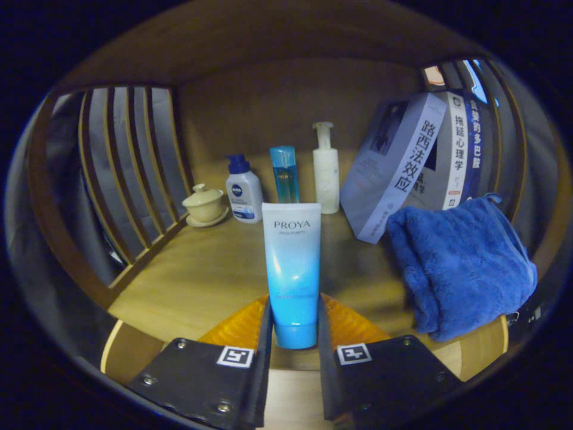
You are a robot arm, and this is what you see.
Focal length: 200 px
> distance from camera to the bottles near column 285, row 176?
12.7 in
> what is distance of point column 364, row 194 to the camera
10.8 in
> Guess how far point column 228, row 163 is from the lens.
16.1 in
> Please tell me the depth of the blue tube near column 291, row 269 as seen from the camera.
4.5 in
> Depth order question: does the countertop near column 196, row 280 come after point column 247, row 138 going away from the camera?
No
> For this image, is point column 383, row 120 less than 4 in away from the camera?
No
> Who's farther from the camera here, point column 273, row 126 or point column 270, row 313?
Point column 273, row 126
